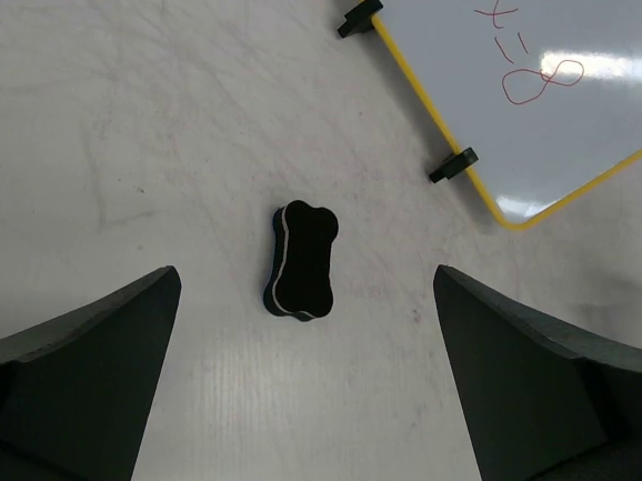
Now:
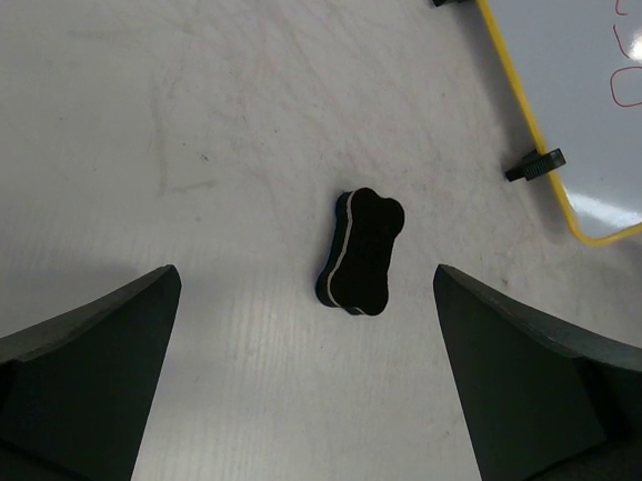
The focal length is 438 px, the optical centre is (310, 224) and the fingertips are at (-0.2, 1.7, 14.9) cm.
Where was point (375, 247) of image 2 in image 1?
[314, 254]
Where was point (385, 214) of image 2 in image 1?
[319, 223]
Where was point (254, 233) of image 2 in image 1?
[197, 255]
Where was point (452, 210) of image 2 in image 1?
[385, 214]
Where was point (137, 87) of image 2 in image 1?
[68, 132]
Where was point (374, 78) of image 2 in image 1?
[294, 104]
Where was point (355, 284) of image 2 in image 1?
[301, 291]
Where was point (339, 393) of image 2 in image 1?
[300, 399]
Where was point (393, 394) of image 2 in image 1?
[354, 393]
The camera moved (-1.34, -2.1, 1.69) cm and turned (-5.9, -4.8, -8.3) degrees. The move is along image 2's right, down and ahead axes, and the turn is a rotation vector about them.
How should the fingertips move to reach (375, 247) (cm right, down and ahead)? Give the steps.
In image 1: (314, 254)
Lens distortion: small
Corrected for the turn = (314, 254) rotated by (5.9, 4.8, 8.3) degrees = (350, 212)
Shift in y = 212 − 247 = -35 px
Pixels from centre = 212 − 224 = -12 px
Depth = (focal length × move down − pixels from centre × move ahead) ÷ shift = (438 × (-2.1) − (-12) × 1.69) ÷ (-35) = (-919.8 − (-20.28)) ÷ (-35) = -899.52 ÷ (-35) = 25.7 cm
Right of the camera = (x − centre x) × depth ÷ focal length = (375 − 310) × 25.7 ÷ 438 = 3.8 cm
Down from the camera = (y − centre y) × depth ÷ focal length = (247 − 224) × 25.7 ÷ 438 = 1.3 cm
From the fingertips = (right, down, depth) − fingertips = (3.8, 1.3, 25.7) − (-0.2, 1.7, 14.9) = (4.0, -0.4, 10.8) cm
Between the fingers? no
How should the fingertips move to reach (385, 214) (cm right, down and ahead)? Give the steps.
In image 1: (319, 223)
Lens distortion: small
Corrected for the turn = (319, 223) rotated by (5.9, 4.8, 8.3) degrees = (359, 182)
Shift in y = 182 − 214 = -32 px
Pixels from centre = 182 − 224 = -42 px
Depth = (focal length × move down − pixels from centre × move ahead) ÷ shift = (438 × (-2.1) − (-42) × 1.69) ÷ (-32) = (-919.8 − (-70.98)) ÷ (-32) = -848.82 ÷ (-32) = 26.5 cm
Right of the camera = (x − centre x) × depth ÷ focal length = (385 − 310) × 26.5 ÷ 438 = 4.5 cm
Down from the camera = (y − centre y) × depth ÷ focal length = (214 − 224) × 26.5 ÷ 438 = -0.6 cm
From the fingertips = (right, down, depth) − fingertips = (4.5, -0.6, 26.5) − (-0.2, 1.7, 14.9) = (4.7, -2.3, 11.6) cm
Between the fingers? no
